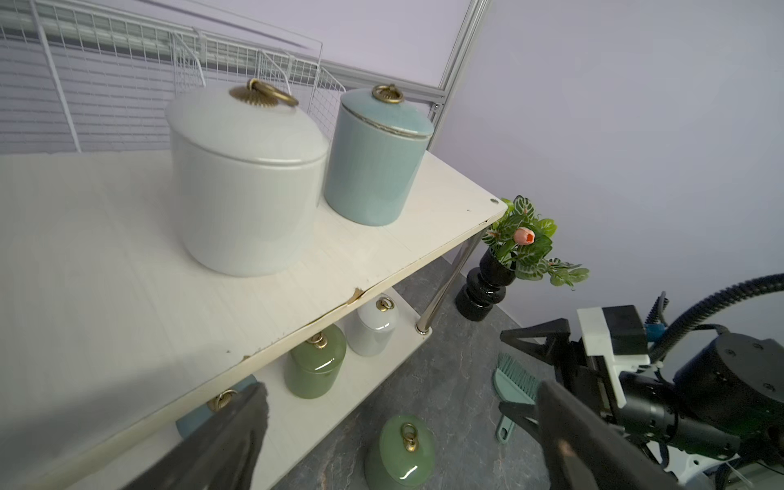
TCP correction for the white canister @ column 249, row 147 - left 0.06 metres / up 0.07 metres
TCP delta to the pale blue canister @ column 382, row 130 - left 0.01 metres / up 0.07 metres / forward 0.15 metres
the white canister @ column 249, row 147 z-depth - 0.12 metres
